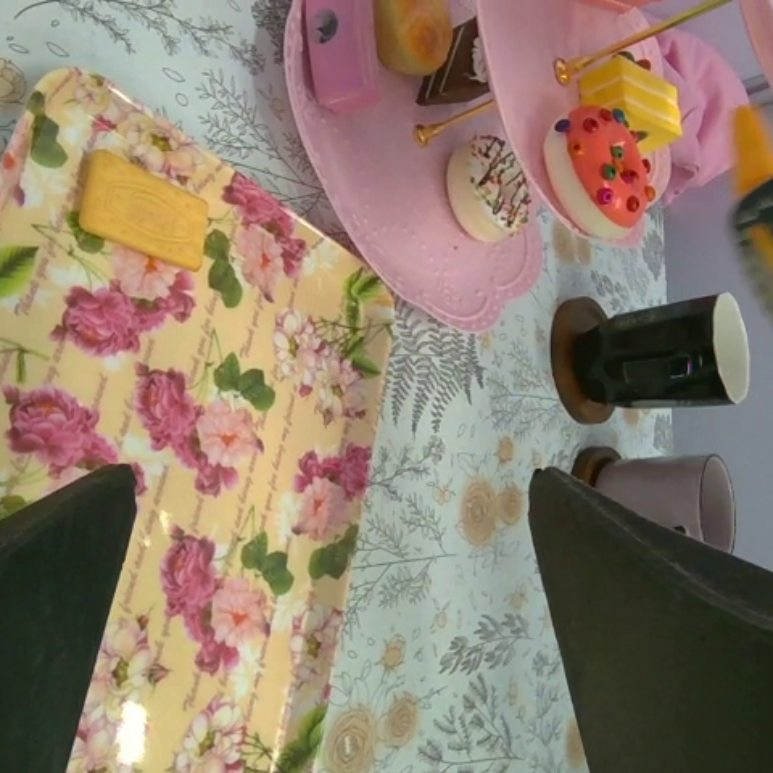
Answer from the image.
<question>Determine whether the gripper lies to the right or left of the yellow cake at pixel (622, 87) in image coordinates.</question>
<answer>left</answer>
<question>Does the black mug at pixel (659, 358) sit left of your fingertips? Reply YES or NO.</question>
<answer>NO.</answer>
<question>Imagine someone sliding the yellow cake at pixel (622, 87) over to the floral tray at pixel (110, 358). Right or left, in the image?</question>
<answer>left</answer>
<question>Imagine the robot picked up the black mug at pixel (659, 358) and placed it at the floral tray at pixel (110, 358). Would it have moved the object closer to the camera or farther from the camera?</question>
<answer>closer</answer>
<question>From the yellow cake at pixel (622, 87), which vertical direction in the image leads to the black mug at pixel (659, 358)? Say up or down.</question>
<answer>down</answer>
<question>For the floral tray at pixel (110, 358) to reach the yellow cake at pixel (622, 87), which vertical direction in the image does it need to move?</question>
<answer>up</answer>
